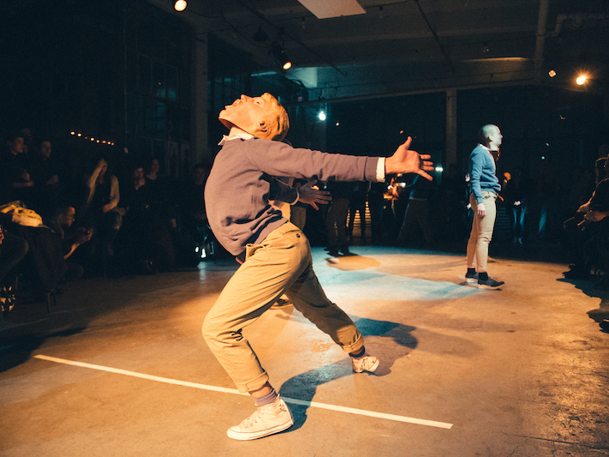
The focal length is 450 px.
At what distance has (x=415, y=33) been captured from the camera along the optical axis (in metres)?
11.7

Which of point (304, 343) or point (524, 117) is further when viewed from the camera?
point (524, 117)

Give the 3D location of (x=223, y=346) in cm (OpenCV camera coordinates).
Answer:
(-36, 52, 197)

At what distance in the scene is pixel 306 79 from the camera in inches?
680

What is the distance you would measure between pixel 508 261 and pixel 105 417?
6.48 m

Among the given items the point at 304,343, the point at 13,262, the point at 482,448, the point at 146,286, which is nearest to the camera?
the point at 482,448

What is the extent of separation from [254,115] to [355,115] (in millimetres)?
16740

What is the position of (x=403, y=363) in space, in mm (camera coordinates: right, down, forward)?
(621, 847, 2817)

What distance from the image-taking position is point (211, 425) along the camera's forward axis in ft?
6.82

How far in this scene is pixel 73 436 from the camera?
2005mm

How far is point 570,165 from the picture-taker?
1448 cm

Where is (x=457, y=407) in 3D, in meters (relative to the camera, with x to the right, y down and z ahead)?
(0.75, 0.88, 2.19)

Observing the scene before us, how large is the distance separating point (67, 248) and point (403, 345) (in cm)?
419

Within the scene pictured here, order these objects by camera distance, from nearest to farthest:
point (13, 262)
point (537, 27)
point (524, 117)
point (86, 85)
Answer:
point (13, 262) < point (86, 85) < point (537, 27) < point (524, 117)

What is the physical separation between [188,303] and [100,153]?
483 cm

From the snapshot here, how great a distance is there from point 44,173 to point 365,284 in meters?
4.35

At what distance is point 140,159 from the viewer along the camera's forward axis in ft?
30.1

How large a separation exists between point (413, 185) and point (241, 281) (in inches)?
323

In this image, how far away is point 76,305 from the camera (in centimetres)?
453

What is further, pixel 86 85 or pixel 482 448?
pixel 86 85

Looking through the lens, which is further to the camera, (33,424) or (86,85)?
(86,85)

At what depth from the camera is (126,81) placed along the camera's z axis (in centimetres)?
887

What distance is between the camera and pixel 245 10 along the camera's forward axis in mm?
10910
